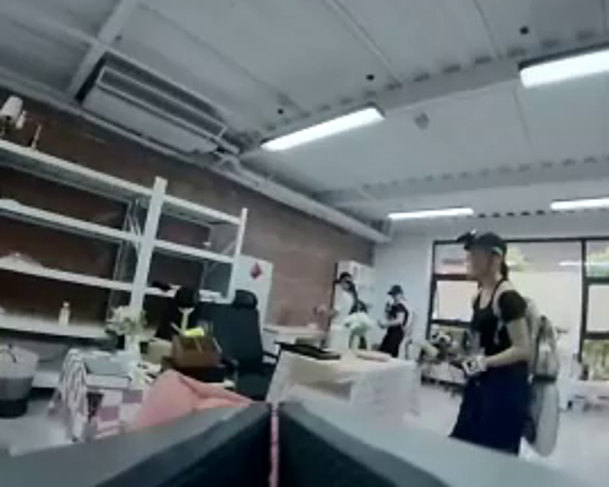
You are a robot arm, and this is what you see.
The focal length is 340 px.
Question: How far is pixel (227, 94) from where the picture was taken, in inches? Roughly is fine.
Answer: 114 in, roughly.

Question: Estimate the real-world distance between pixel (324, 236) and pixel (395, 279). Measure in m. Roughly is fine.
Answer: Looks like 1.29 m.

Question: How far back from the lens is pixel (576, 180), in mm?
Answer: Looks like 3115 mm.

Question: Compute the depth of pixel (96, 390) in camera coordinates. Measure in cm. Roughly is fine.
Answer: About 109 cm from the camera.

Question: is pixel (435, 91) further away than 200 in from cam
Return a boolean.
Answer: False

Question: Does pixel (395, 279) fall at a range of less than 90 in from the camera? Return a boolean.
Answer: False

